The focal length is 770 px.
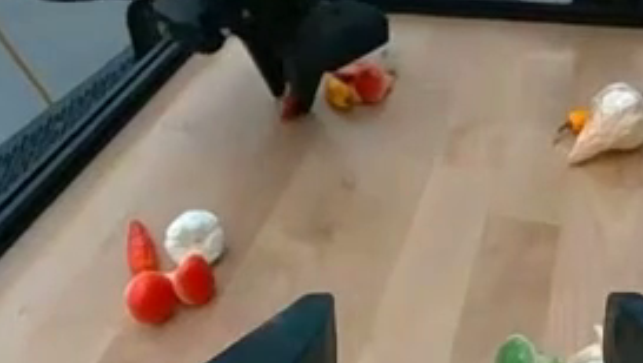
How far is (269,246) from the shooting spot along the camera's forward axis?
494 mm

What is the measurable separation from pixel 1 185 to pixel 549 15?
0.778m

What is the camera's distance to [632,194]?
1.602ft

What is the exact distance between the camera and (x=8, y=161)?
1.130m

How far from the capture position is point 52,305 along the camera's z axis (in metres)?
0.476

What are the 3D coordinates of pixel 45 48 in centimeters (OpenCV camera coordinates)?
(-100.8, -49.0, 296.0)

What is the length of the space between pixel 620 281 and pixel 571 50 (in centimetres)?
28.6

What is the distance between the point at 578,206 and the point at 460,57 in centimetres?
22.1

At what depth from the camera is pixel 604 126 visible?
1.668 feet

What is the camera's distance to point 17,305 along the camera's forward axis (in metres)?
0.480

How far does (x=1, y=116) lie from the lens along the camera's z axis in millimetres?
2574

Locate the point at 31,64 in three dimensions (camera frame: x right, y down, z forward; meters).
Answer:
(-1.024, -0.414, 2.861)

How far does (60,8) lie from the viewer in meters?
3.262

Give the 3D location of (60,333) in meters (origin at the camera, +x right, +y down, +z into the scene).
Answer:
(-0.150, 0.088, 0.456)

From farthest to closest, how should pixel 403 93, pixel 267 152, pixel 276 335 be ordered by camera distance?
pixel 403 93, pixel 267 152, pixel 276 335

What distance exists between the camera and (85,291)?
0.482 m

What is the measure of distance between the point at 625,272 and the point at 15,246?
0.393 metres

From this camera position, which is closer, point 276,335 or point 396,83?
point 276,335

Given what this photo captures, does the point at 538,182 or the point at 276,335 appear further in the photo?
the point at 538,182

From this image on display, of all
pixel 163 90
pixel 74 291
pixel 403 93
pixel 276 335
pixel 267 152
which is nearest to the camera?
pixel 276 335

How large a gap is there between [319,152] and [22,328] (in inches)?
9.12

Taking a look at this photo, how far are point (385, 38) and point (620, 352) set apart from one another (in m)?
0.455

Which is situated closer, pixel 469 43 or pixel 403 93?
pixel 403 93
